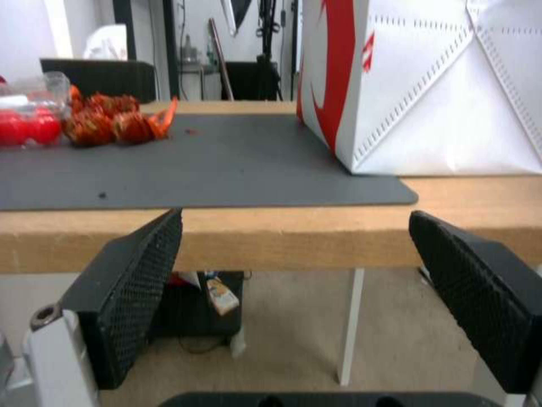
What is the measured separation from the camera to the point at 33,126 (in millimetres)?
308

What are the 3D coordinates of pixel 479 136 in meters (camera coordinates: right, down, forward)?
(0.184, -0.044, 0.238)

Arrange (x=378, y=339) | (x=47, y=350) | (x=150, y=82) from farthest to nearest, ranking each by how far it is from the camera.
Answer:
(x=378, y=339), (x=150, y=82), (x=47, y=350)

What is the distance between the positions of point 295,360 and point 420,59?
1.038 m

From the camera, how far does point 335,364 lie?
3.553ft

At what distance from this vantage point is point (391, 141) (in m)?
0.234

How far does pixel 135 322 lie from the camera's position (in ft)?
0.278

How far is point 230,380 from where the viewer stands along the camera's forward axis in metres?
1.012

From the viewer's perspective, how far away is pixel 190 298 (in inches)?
49.51

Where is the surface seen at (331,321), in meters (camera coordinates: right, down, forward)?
(0.278, 0.415, 1.260)

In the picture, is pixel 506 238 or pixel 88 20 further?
pixel 88 20

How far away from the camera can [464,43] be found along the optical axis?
0.221m

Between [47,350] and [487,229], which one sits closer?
[47,350]

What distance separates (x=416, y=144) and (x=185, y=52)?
6.007 feet

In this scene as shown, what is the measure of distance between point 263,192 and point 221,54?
8.397ft

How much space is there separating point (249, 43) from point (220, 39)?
28.0cm

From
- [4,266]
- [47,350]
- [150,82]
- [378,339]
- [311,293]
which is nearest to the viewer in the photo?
[47,350]

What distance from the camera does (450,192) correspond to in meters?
0.213

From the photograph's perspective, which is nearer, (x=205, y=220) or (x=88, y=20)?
(x=205, y=220)

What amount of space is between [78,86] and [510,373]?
82.5 centimetres

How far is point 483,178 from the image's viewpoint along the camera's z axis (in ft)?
0.793

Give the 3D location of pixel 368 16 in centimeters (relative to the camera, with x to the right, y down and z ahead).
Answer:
(7.5, -10.8, 20.9)

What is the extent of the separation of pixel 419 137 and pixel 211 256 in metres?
0.191
